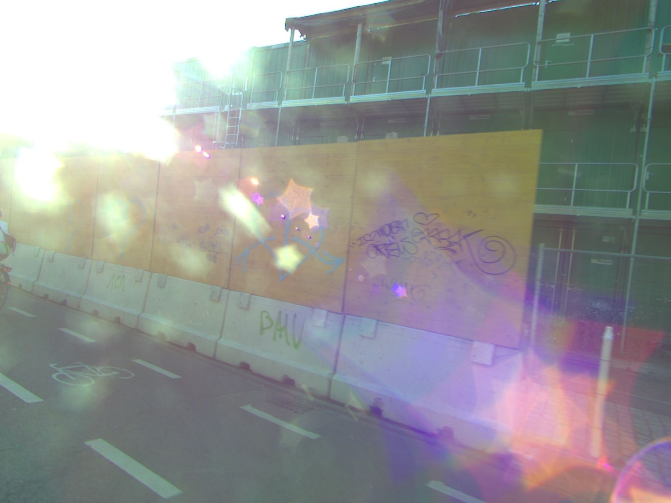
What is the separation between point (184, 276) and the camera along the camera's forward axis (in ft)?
22.0

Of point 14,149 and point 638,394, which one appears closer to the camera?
point 638,394

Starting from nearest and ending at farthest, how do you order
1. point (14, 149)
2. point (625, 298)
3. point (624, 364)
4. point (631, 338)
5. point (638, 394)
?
point (638, 394), point (624, 364), point (631, 338), point (625, 298), point (14, 149)

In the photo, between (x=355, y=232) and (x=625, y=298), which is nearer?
(x=355, y=232)

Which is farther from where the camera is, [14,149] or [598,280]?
[14,149]

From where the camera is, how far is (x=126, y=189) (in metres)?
7.75

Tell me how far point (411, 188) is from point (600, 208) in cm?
791

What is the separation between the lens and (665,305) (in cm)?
952

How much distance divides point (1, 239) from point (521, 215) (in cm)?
823

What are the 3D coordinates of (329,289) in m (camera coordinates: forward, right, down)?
(5.15, -0.07, 0.46)

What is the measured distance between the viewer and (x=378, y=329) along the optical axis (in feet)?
15.5

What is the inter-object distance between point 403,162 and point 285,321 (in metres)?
2.45

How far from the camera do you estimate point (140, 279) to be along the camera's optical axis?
7.33 m

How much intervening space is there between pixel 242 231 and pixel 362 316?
2.26 meters

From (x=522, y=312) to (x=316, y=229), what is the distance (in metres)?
2.58

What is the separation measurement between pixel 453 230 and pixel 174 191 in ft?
15.8

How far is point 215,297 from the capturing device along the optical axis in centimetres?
620

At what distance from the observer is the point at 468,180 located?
4256 mm

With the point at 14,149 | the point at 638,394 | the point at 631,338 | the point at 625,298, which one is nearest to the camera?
the point at 638,394

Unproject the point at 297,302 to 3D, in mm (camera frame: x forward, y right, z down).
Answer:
(5415, -495, 651)

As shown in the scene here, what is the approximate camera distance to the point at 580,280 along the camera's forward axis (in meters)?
10.3

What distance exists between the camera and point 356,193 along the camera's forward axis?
4.96 metres

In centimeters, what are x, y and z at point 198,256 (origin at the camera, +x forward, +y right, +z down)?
(658, -218, 8)
